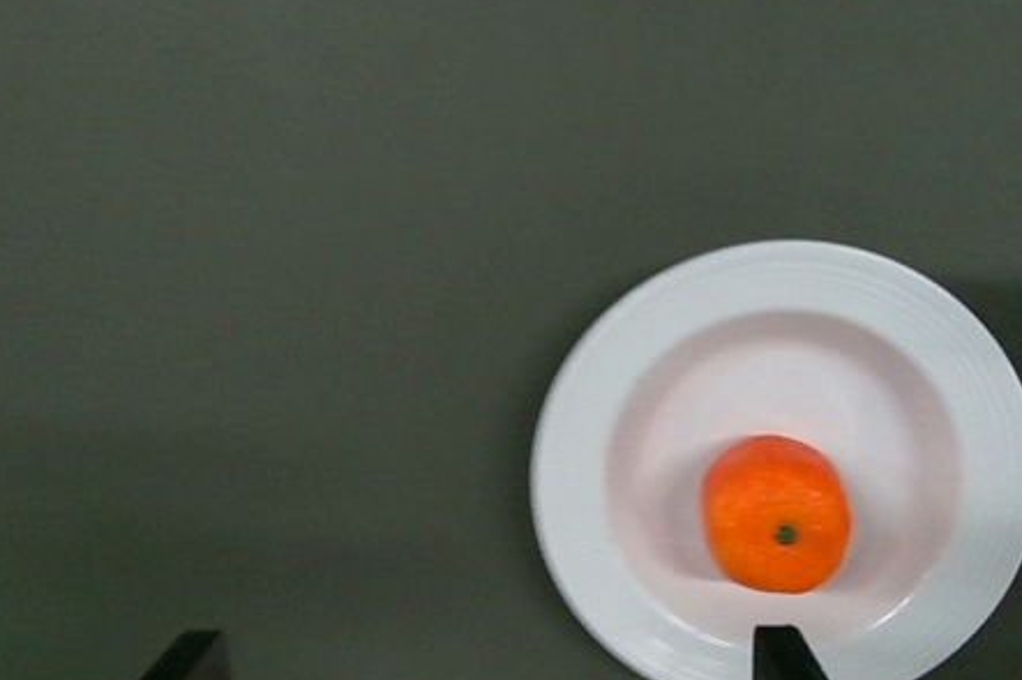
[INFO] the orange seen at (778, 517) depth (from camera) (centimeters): 35.5
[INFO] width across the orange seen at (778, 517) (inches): 2.3
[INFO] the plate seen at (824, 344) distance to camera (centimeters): 39.5
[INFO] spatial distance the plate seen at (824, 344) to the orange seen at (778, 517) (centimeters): 8.5
